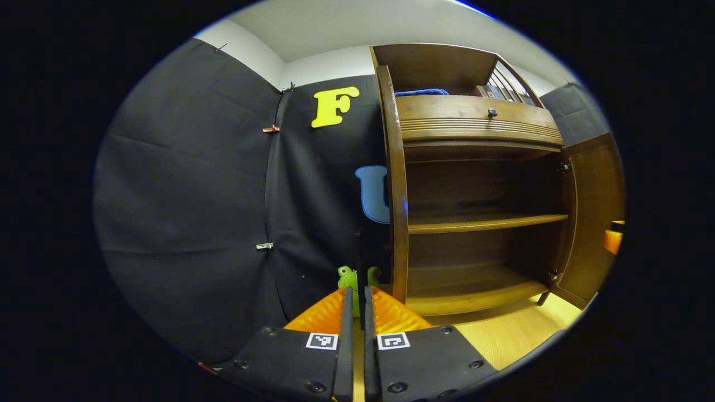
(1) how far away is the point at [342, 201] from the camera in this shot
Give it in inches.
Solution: Approximately 36.0 in
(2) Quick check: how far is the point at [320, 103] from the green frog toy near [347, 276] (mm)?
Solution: Approximately 1052 mm
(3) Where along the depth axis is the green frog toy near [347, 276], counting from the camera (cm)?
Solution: Approximately 53.2 cm
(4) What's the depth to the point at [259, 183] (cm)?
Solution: Approximately 82.7 cm
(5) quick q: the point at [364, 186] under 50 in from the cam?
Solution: Yes
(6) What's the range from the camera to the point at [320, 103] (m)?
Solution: Approximately 0.921 m
